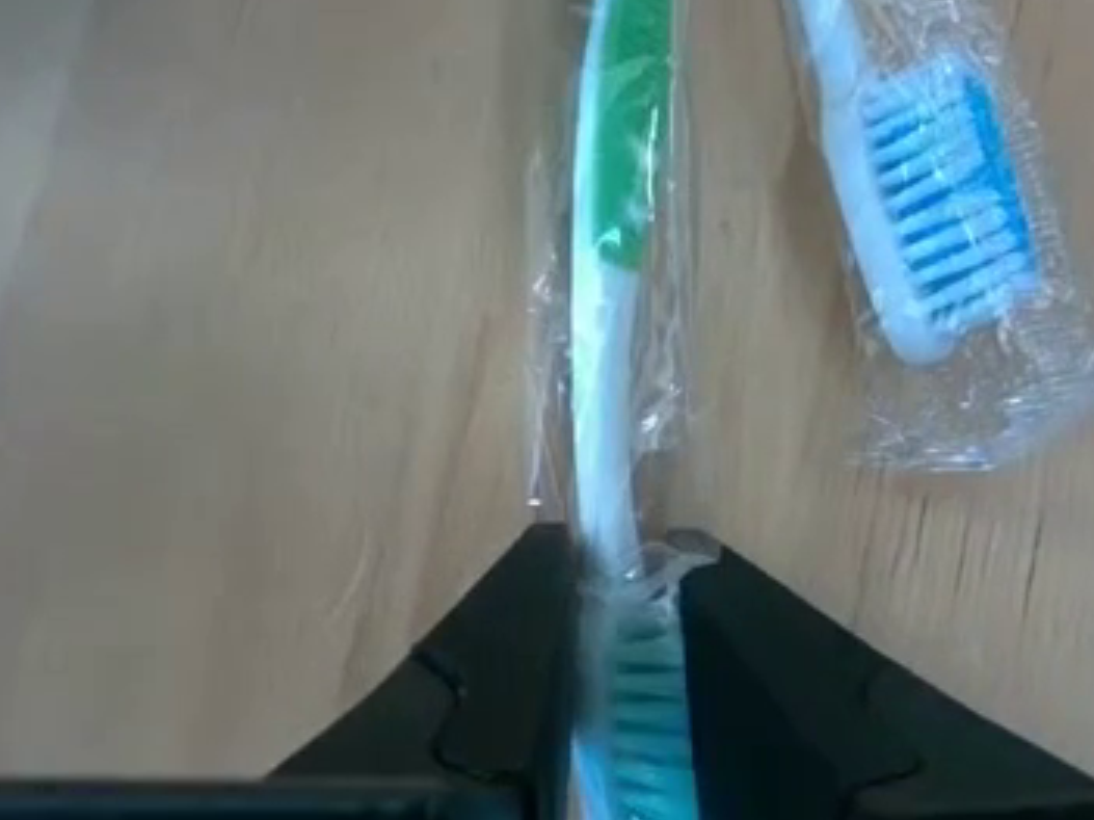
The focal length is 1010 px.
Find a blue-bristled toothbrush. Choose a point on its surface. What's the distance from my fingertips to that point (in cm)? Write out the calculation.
Where the fingertips would meet: pixel (617, 593), depth ≈ 11.0 cm
Blue-bristled toothbrush: pixel (914, 141), depth ≈ 10.1 cm
Forward = object depth − fingertip depth = 10.1 − 11.0 = -0.9 cm
Right of the fingertips ≈ 2.9 cm
Down from the fingertips ≈ -4.7 cm
Total distance = √(forward² + right² + down²) = √((-0.9)² + 2.9² + (-4.7)²) = 5.6 cm
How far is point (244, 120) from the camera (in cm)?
10.7
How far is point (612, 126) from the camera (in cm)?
10.1
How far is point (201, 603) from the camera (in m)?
0.101
